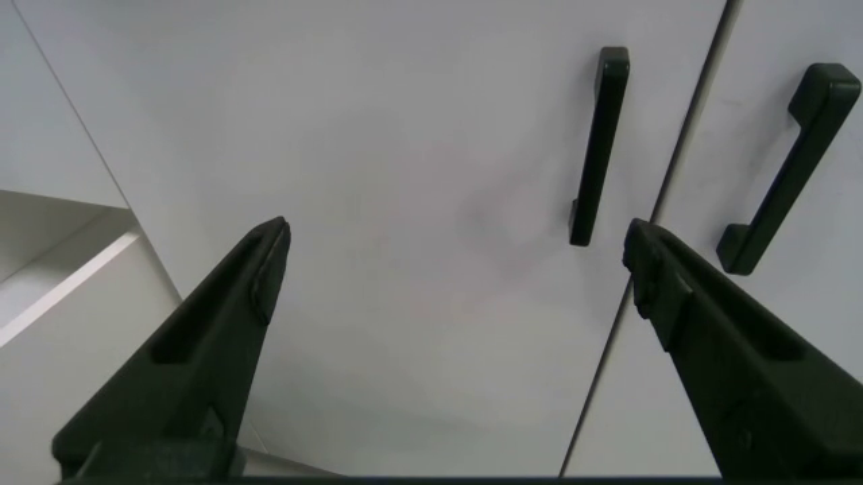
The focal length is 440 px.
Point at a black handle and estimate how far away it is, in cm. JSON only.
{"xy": [612, 69], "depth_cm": 19.6}
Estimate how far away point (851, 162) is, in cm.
20.5
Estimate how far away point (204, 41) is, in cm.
25.7
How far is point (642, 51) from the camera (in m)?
0.203
